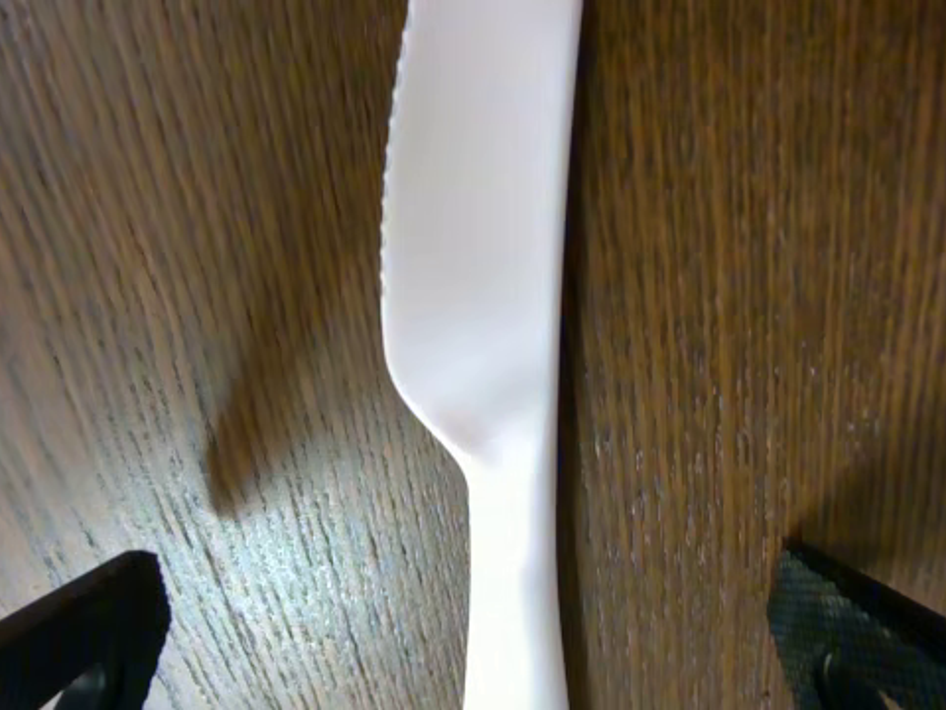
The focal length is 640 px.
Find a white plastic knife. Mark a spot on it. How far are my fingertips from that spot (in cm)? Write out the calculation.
Where the fingertips would meet: pixel (466, 583), depth ≈ 9.5 cm
White plastic knife: pixel (485, 70), depth ≈ 7.0 cm
Ahead = object depth - fingertip depth = 7.0 - 9.5 = -2.5 cm
Right of the fingertips ≈ 0.2 cm
Down from the fingertips ≈ -6.5 cm
Distance = √(ahead² + right² + down²) = √((-2.5)² + 0.2² + (-6.5)²) = 7.0 cm
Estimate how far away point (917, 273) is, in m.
0.075
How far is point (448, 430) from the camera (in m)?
0.089
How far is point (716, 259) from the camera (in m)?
0.077
